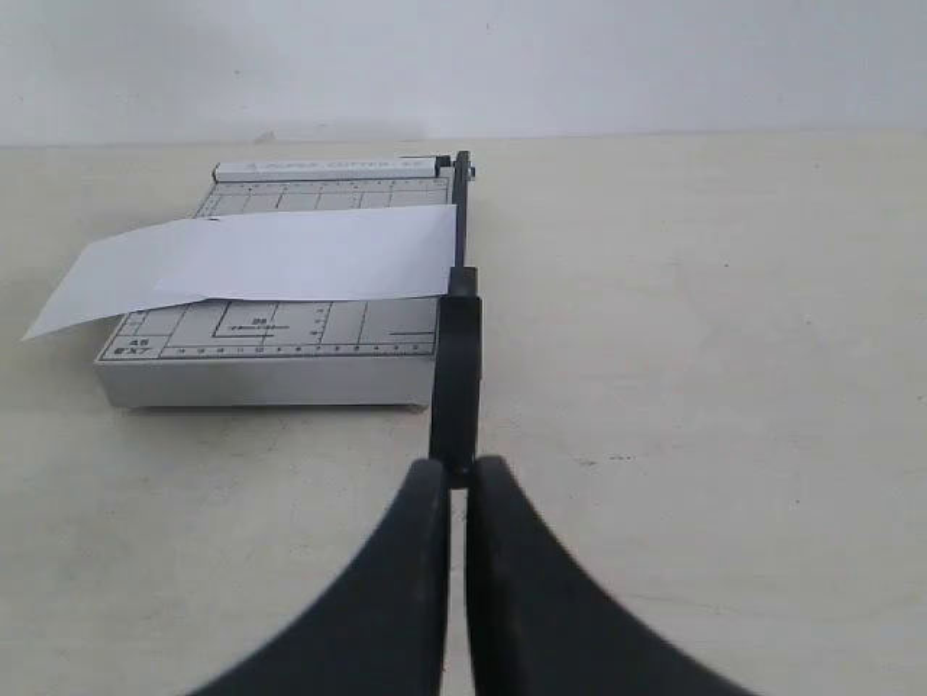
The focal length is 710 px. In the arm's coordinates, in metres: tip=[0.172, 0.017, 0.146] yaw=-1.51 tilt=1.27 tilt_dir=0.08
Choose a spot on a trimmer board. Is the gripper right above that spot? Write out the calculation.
Trimmer board: at (261, 380)
Spot straight below the gripper: below the image
Offset right in the image ≈ -0.109 m
Offset up in the image ≈ 0.198 m
Image right, in the arm's axes = (cos(yaw), sin(yaw)) = (cos(-1.51), sin(-1.51)) = (0.061, -0.998)
Image up, in the arm's axes = (-sin(yaw), cos(yaw)) = (0.998, 0.061)
Move = offset right × image right + offset up × image up = -0.109 × (0.061, -0.998) + 0.198 × (0.998, 0.061) = (0.191, 0.121) m
Target = tip + move = (0.172, 0.017) + (0.191, 0.121) = (0.363, 0.138) m
Length of the move = √(0.191² + 0.121²) = 0.226 m
Lined up (within 0.02 m)? 0.226 ≥ 0.02, so no
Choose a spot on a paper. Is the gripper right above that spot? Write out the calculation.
Paper: at (261, 258)
Spot straight below the gripper: below the image
Offset right in the image ≈ -0.126 m
Offset up in the image ≈ 0.294 m
Image right, in the arm's axes = (cos(yaw), sin(yaw)) = (cos(-1.51), sin(-1.51)) = (0.061, -0.998)
Image up, in the arm's axes = (-sin(yaw), cos(yaw)) = (0.998, 0.061)
Move = offset right × image right + offset up × image up = -0.126 × (0.061, -0.998) + 0.294 × (0.998, 0.061) = (0.286, 0.144) m
Target = tip + move = (0.172, 0.017) + (0.286, 0.144) = (0.458, 0.161) m
Length of the move = √(0.286² + 0.144²) = 0.320 m
Lined up (within 0.02 m)? 0.320 ≥ 0.02, so no
